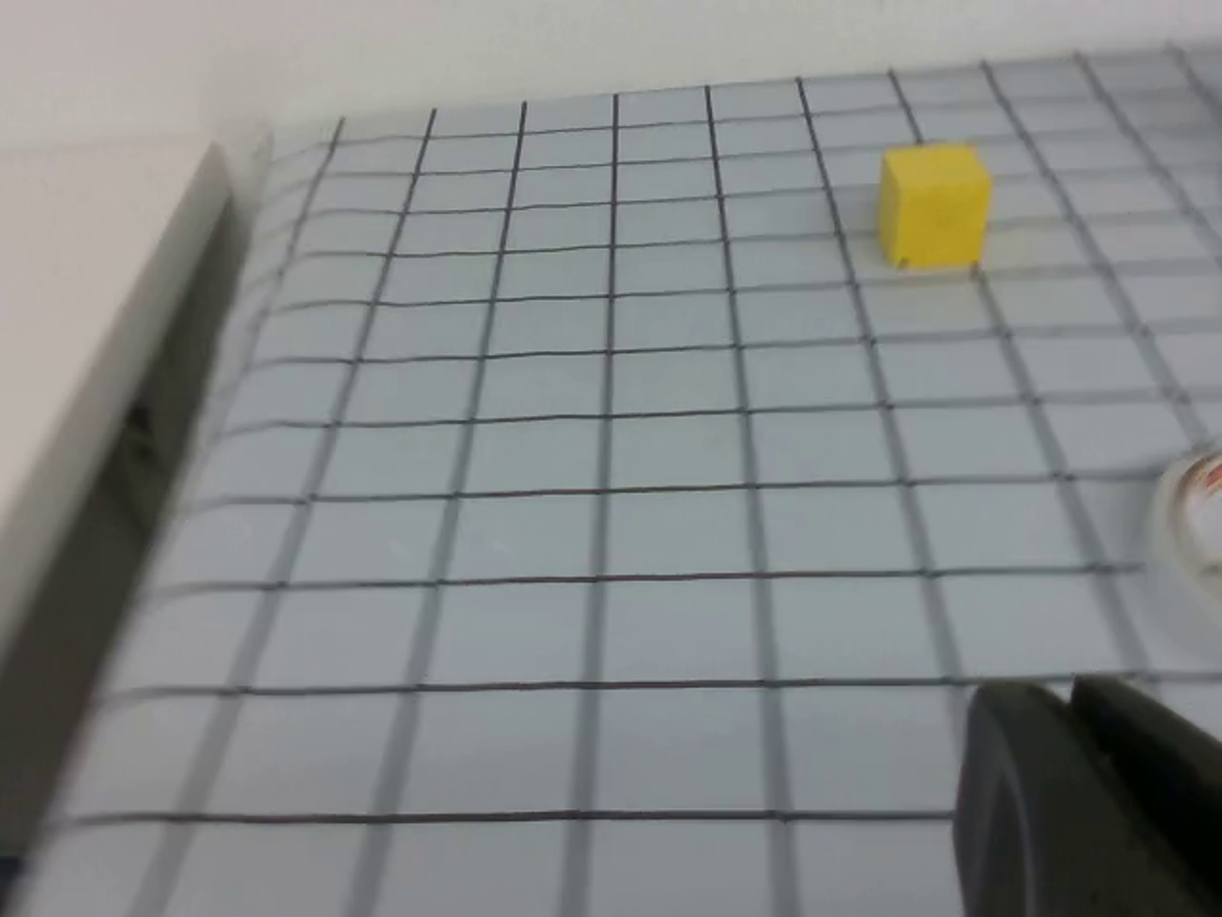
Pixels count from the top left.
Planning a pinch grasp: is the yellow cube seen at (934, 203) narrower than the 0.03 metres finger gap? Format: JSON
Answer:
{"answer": false}
